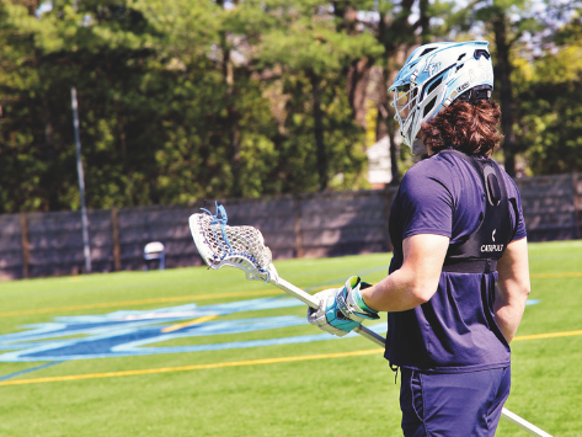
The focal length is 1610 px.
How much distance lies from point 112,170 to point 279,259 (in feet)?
51.5

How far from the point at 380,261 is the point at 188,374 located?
28.3 metres

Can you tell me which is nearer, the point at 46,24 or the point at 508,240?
the point at 508,240

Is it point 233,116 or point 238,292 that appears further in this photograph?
point 233,116

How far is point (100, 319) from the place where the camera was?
2555 cm

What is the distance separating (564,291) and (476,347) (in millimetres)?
19501

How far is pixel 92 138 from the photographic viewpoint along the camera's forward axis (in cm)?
7057

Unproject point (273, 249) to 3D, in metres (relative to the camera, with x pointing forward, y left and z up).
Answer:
(57.40, 0.61, -1.10)

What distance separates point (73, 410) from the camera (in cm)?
1348

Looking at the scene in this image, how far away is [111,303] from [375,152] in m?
42.3

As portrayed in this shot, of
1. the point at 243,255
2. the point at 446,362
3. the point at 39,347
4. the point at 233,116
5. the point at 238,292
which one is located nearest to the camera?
the point at 446,362

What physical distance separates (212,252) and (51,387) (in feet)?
29.9

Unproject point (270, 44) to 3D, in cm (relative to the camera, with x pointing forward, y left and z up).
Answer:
(5565, 72, 600)

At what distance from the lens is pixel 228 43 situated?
5952cm

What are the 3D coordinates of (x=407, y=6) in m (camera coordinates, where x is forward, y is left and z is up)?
(61.94, -4.51, 8.18)

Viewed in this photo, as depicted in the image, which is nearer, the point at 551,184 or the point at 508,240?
the point at 508,240

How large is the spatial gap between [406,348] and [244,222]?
51643 millimetres

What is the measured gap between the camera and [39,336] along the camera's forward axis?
2251 cm

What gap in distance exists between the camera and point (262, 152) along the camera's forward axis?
70.5 meters

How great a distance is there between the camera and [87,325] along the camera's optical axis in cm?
2425

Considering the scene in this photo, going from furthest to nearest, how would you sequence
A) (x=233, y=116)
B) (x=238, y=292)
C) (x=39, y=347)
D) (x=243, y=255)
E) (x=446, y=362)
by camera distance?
(x=233, y=116), (x=238, y=292), (x=39, y=347), (x=243, y=255), (x=446, y=362)

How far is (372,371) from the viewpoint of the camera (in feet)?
49.9

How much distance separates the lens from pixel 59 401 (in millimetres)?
14194
